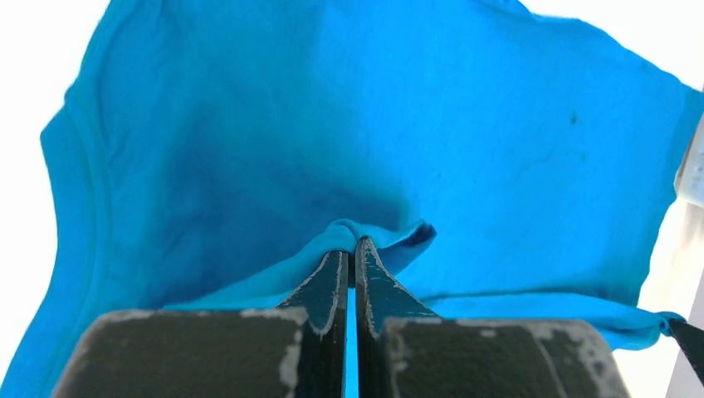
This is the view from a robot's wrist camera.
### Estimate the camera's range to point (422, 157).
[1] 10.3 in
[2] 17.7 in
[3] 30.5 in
[1] 10.3 in

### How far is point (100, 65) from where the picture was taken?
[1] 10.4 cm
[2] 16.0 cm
[2] 16.0 cm

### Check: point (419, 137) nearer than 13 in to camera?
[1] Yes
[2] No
[1] Yes

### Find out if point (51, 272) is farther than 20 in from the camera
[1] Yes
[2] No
[2] No

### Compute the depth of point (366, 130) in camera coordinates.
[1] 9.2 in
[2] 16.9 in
[1] 9.2 in

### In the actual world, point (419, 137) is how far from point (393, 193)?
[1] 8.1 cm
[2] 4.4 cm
[2] 4.4 cm

